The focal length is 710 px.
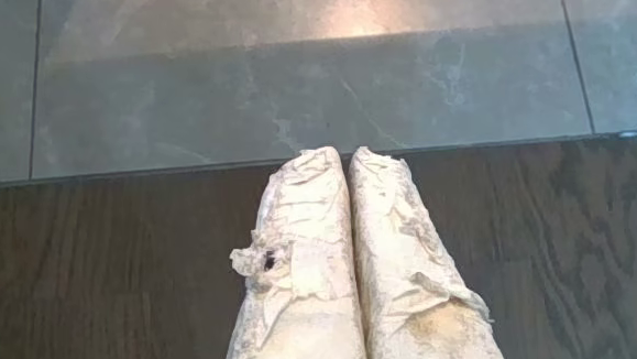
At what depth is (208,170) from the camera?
0.766 m

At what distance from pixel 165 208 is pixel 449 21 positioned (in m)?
0.386

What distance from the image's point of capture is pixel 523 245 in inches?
28.88

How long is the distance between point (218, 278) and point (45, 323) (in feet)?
0.597

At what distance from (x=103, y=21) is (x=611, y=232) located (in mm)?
609

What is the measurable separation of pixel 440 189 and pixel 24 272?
0.444m

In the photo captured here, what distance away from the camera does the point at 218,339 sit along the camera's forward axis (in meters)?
0.704

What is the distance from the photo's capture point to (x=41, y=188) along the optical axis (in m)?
0.759

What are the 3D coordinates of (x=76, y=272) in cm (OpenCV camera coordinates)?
(-25.3, 9.7, 72.5)

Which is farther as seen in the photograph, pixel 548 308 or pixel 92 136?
pixel 92 136

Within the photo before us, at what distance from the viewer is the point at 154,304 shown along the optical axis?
2.337ft

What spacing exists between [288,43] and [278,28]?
24 millimetres

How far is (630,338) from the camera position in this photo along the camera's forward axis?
2.292 feet

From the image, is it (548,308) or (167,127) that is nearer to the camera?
(548,308)

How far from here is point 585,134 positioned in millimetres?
780

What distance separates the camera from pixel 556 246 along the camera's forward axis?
28.84 inches

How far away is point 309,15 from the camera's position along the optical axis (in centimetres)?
83.6

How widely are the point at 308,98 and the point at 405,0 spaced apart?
0.555ft

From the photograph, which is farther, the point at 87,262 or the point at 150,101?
the point at 150,101

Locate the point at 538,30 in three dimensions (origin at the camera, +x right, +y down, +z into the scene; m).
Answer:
(0.248, -0.169, 0.829)

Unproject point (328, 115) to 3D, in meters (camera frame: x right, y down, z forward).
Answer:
(0.009, -0.070, 0.789)
